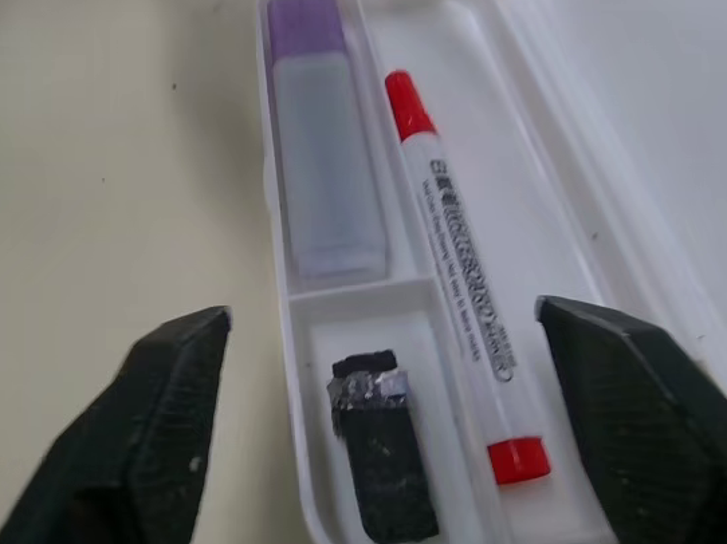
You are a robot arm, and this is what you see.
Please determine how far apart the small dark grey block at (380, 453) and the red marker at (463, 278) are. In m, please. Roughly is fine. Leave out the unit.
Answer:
0.05
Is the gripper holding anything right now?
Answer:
No, its fingers are apart with nothing gripped between them.
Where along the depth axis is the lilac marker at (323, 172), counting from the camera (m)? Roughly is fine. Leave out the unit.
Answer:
0.15
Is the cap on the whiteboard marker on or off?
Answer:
On
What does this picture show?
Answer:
Two dark gripper fingers are over a white compartment tray holding a red-capped whiteboard marker, a purple-topped clear item and a small black block-like object.
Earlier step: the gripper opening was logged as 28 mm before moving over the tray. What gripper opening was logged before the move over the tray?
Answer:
28 mm
